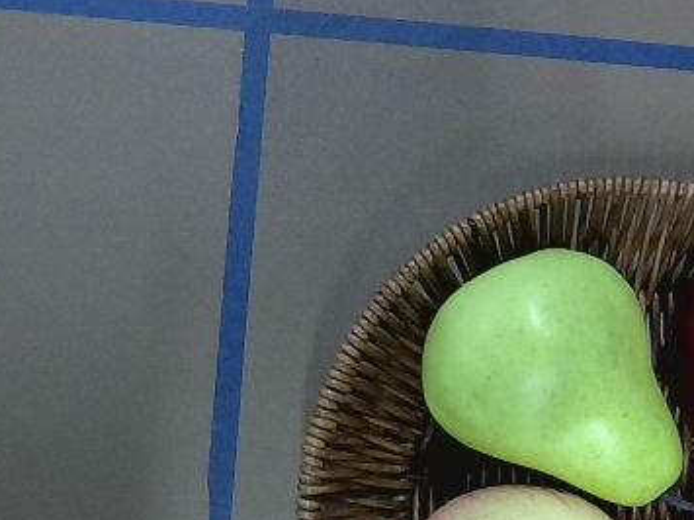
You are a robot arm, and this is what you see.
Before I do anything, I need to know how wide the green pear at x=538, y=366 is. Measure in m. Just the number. 0.070
